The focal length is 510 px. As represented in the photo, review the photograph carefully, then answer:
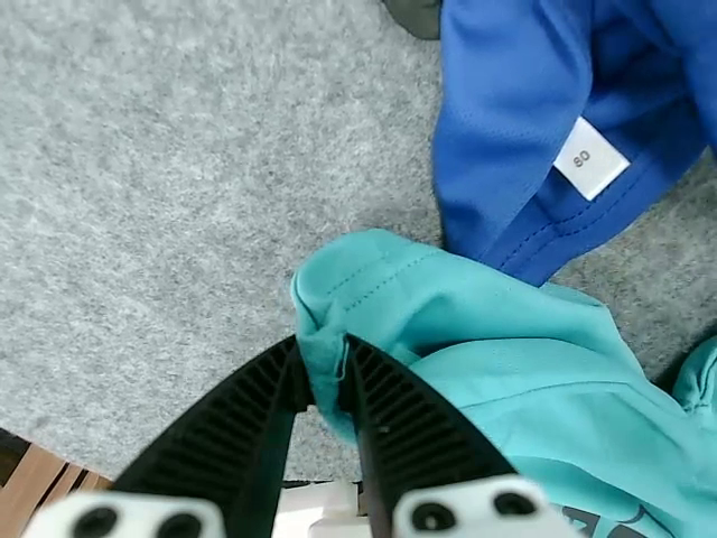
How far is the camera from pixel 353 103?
0.495ft

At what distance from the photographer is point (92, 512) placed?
7.2 cm

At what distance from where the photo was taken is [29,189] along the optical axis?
164 mm

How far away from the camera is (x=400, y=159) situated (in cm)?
16.1

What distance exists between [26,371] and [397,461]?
18.1cm

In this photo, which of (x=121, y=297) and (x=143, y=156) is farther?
(x=121, y=297)

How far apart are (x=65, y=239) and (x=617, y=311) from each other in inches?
7.87

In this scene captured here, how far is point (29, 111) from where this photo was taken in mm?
151

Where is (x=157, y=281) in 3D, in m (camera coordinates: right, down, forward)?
(-0.067, 0.007, 0.183)

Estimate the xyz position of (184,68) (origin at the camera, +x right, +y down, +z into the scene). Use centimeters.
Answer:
(-4.5, -5.5, 14.5)

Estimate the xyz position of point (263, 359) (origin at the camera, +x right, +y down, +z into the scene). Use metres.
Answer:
(-0.019, 0.023, 0.120)

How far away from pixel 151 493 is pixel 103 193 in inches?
4.52

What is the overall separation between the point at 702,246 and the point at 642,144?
0.059 m

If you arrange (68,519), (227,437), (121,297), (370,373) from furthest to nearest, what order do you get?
(121,297) > (370,373) > (227,437) > (68,519)

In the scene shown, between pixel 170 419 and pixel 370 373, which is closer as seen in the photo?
pixel 370 373

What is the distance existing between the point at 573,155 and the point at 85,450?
22.9 centimetres

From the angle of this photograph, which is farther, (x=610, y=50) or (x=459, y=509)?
(x=610, y=50)

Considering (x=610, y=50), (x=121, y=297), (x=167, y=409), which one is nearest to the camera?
(x=610, y=50)

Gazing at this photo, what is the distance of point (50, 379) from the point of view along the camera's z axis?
0.207 metres

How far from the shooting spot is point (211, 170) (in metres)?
0.161

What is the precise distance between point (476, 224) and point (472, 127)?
0.030 m

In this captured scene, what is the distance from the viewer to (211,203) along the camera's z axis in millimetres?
167

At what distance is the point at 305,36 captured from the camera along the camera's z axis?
5.56 inches
